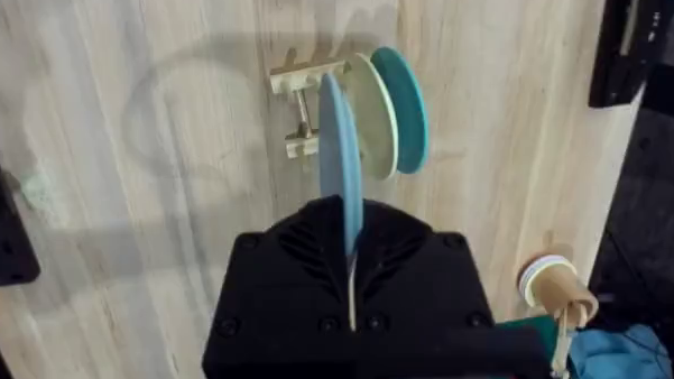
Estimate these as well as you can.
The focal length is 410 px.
Operator: Depth reading at the spot at (588, 240) in metres? Leave out the unit.
Robot: 0.566
Operator: Which has the lower depth value, the spot at (636, 370) or the spot at (317, 30)?
Robot: spot at (317, 30)
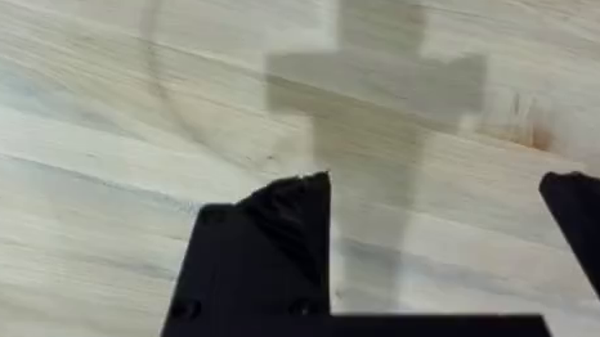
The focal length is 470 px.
Operator: Depth reading at the table @ (77, 107) in metres? Leave out the unit.
Robot: 0.436
Operator: Which has the lower depth value, the spot at (243, 25) or the spot at (439, 273)?
Robot: spot at (243, 25)
